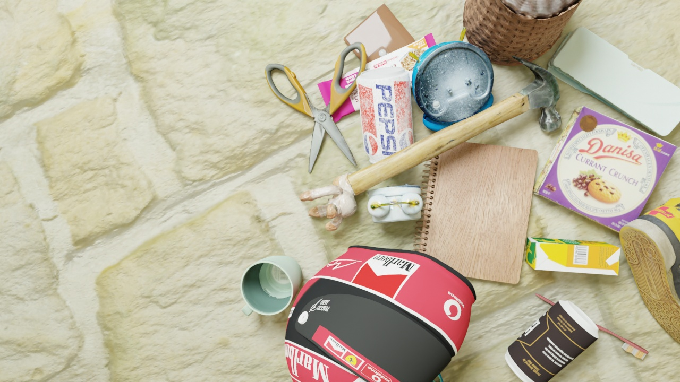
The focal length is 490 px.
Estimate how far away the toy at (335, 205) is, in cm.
77.6
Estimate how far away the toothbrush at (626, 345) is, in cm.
75.7
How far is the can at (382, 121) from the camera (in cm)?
73.9
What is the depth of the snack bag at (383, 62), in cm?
77.0
